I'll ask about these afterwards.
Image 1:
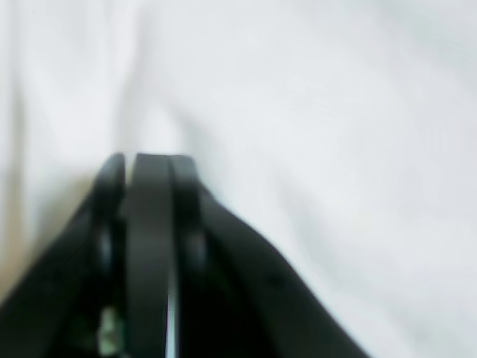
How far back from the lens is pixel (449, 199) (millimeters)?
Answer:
171 mm
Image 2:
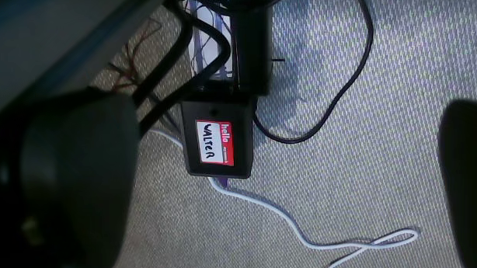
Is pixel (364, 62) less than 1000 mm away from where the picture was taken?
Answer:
yes
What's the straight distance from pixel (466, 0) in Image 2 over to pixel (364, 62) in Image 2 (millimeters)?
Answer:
148 mm
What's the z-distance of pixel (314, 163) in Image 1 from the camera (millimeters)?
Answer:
165 mm
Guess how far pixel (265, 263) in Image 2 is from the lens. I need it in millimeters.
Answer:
844 mm
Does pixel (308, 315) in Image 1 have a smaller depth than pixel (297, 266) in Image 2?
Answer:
yes
